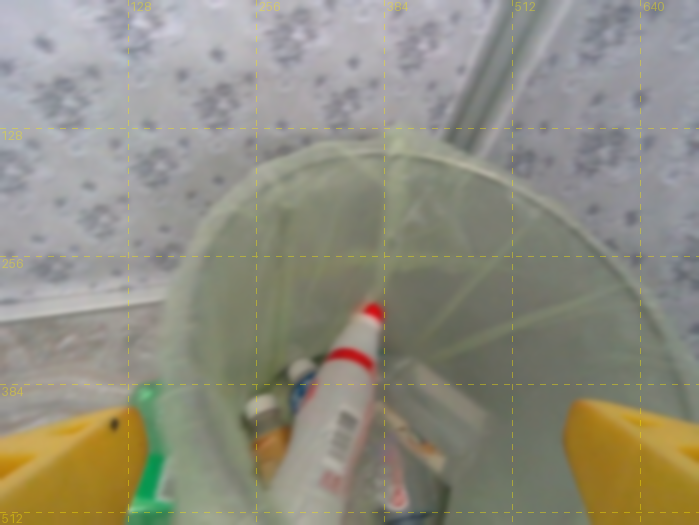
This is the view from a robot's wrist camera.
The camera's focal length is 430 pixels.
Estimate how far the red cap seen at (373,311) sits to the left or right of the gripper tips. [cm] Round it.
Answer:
right: 2 cm
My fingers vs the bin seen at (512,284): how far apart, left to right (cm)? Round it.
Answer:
right: 12 cm
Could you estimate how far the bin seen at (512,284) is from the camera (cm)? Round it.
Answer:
33 cm
